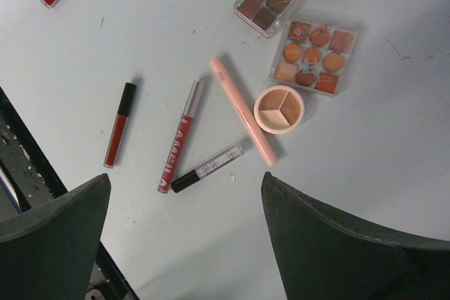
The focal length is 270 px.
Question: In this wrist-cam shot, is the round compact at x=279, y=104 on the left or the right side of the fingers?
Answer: right

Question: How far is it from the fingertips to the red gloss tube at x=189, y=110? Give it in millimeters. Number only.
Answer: 161

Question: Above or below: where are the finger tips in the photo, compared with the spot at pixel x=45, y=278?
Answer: above

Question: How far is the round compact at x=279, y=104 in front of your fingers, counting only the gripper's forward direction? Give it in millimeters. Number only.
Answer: 128

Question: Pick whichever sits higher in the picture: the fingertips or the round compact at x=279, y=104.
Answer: the round compact at x=279, y=104

